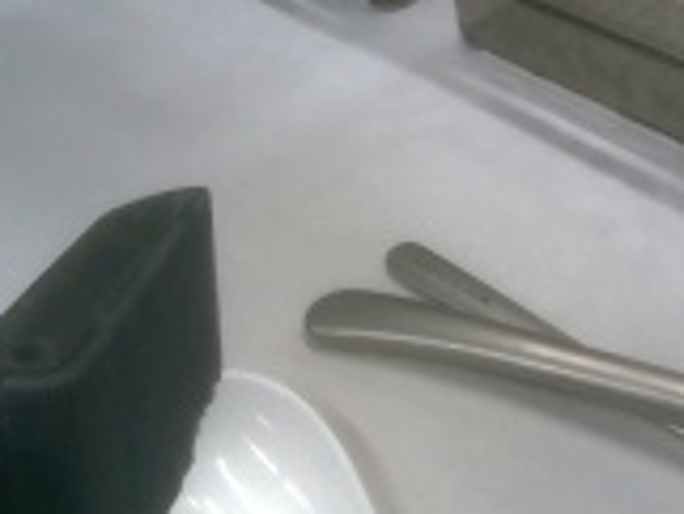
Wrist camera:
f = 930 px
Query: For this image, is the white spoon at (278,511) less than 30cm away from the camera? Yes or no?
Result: yes
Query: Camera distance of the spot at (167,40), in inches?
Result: The camera is 15.5in from the spot at (167,40).
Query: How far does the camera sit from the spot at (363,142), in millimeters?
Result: The camera is 316mm from the spot at (363,142).
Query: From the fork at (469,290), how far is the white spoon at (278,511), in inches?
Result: Best guess: 3.1in.
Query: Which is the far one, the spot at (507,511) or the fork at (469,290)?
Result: I think the fork at (469,290).
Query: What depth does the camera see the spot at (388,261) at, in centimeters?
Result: About 27.0cm from the camera.
